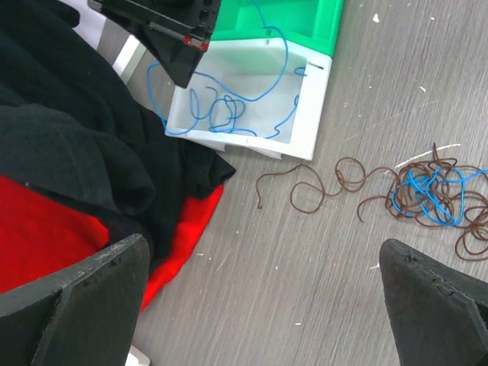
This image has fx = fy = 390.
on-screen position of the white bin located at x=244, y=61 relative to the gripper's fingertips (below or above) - Above
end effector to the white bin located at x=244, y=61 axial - 34.8 centimetres
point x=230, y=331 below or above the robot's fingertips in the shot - Below
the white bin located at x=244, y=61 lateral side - Left
